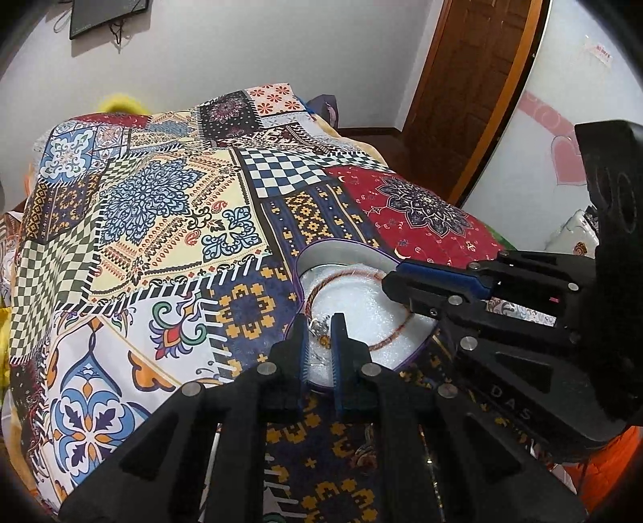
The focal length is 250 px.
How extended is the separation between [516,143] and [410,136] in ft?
4.184

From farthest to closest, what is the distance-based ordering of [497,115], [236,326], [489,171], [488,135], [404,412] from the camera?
[489,171] > [488,135] > [497,115] > [236,326] > [404,412]

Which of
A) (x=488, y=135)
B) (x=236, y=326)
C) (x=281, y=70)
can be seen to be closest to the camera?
(x=236, y=326)

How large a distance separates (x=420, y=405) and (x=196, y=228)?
0.209 metres

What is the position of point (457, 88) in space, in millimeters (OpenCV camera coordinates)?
(978, -1241, 1271)

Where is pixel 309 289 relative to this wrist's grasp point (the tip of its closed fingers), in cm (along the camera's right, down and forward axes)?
(-0.8, -1.5, 2.8)

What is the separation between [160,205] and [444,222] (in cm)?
29.2

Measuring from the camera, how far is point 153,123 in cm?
44.2

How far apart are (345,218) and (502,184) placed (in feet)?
3.422

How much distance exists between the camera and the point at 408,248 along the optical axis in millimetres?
212

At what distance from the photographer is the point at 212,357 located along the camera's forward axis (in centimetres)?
13.7

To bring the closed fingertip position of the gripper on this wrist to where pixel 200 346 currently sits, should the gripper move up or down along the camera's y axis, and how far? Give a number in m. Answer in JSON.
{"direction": "down", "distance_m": 0.022}

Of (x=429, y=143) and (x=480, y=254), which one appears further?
(x=429, y=143)

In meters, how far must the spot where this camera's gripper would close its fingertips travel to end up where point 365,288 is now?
0.044

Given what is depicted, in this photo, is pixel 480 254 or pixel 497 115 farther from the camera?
pixel 497 115

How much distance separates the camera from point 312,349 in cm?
12.7

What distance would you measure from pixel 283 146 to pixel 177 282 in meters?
0.394

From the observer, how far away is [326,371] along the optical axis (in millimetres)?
116

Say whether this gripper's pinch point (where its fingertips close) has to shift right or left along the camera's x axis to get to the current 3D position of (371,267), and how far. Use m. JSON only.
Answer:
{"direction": "right", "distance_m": 0.035}

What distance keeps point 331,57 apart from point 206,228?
1547mm

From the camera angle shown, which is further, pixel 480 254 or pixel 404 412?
pixel 480 254

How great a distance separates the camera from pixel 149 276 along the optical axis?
159 millimetres

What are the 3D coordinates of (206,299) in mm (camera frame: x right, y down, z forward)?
(-83, 29, 163)

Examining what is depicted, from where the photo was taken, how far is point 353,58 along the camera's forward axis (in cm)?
120.5

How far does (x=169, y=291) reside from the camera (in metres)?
0.159

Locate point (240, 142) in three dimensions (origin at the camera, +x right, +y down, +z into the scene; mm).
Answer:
(-177, -252, 470)

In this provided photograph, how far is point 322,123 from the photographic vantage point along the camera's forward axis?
56.4 cm
